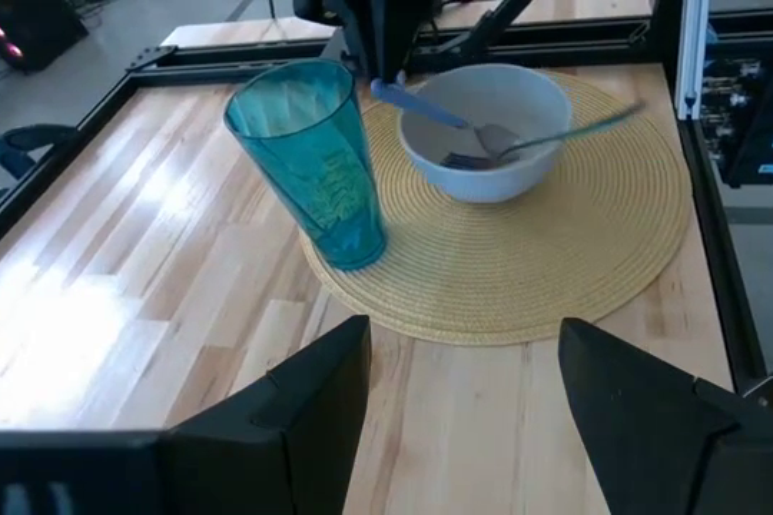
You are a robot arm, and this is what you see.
Would a sideways shift to the camera's left take the gripper toward or away from the blue handle @ (391, 93)? Answer in JSON. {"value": "toward"}
If the image were rotated by two quarter turns, would the white bowl @ (506, 95) sit on the left or right? Answer in JSON. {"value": "left"}
If the gripper needs to reach the teal handle @ (604, 123), does it go right or left from the camera's viewpoint? Answer in JSON. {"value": "right"}
To move the view from the blue handle @ (391, 93) over to the teal handle @ (604, 123), should the frame pan right or left? Answer in JSON. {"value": "right"}
